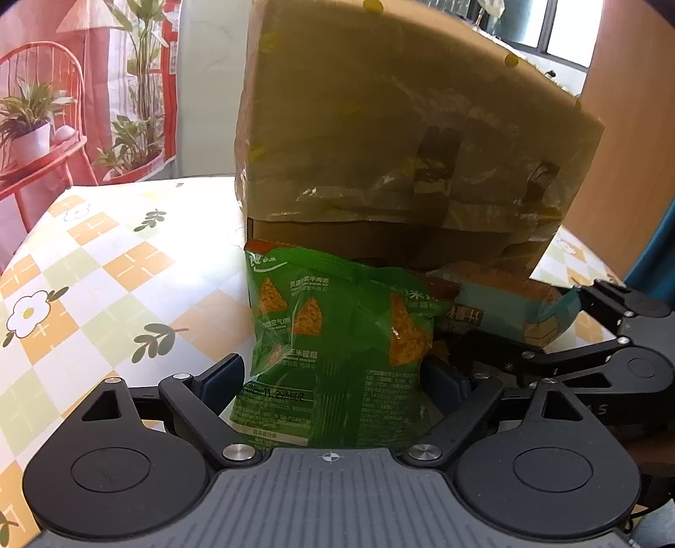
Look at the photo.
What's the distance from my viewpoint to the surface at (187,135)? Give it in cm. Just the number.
114.1
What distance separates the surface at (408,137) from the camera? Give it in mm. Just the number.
144
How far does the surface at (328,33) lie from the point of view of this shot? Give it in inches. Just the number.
4.0
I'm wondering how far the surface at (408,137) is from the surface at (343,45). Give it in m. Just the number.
0.058
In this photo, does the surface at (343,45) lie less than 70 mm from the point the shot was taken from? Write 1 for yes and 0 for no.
0
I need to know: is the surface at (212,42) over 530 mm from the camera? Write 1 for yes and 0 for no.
1
